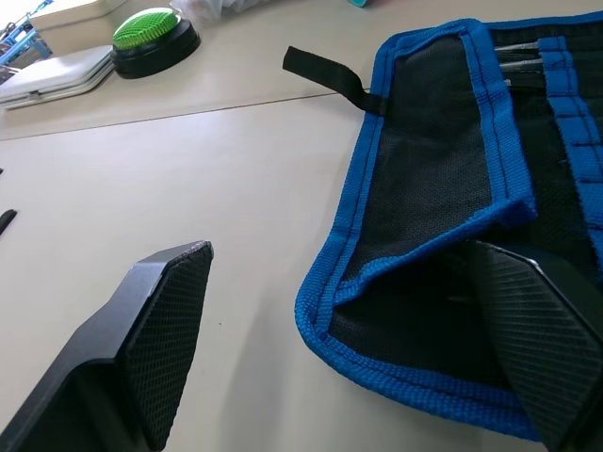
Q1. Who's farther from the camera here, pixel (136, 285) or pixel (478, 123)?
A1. pixel (478, 123)

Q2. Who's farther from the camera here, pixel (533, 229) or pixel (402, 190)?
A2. pixel (402, 190)

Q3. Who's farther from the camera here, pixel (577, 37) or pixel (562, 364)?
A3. pixel (577, 37)

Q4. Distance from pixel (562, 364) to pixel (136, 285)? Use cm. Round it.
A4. around 8 centimetres

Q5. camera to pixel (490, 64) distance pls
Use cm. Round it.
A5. around 14 centimetres

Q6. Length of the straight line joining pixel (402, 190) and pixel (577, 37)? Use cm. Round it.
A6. around 10 centimetres

